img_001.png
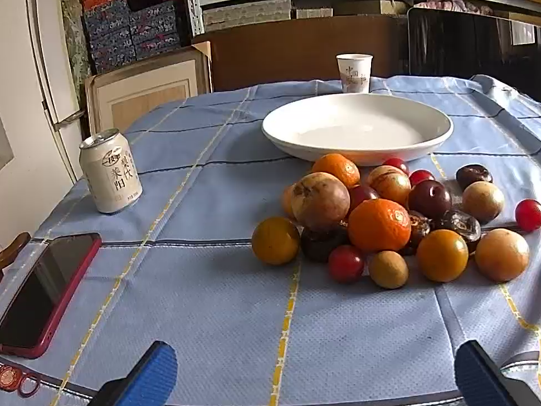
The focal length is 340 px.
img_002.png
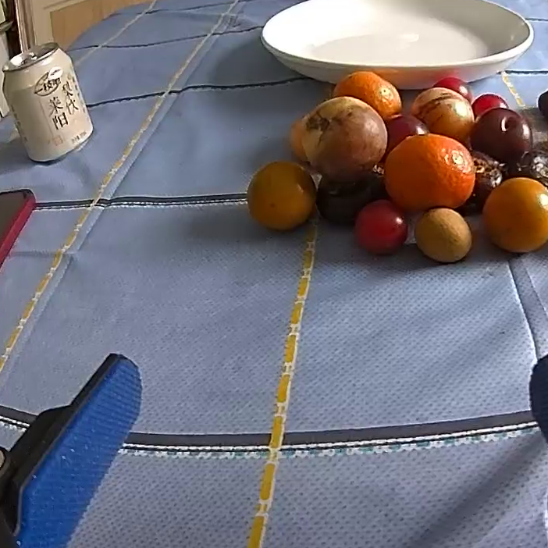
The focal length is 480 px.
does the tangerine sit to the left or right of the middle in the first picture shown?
Right
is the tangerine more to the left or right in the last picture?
Right
